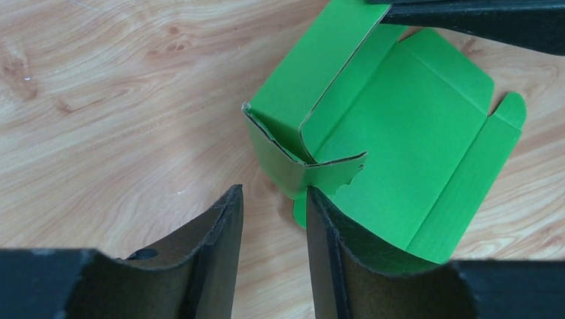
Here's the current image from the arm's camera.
What distance is the point at column 306, row 10 from the camera at? In cm, please. Leave out the unit.
=> 20.5
What distance is the point at column 283, row 85 from the camera at? In cm, please. Leave out the unit.
=> 10.5
What distance is the point at column 450, row 63 from the camera at? In cm, please. Leave out the unit.
=> 21.5
What distance is the point at column 441, row 51 from the camera at? In cm, please. Leave out the unit.
=> 21.5
What distance is the point at column 38, row 101 from the camera at? In cm, please. Leave out the unit.
=> 18.0
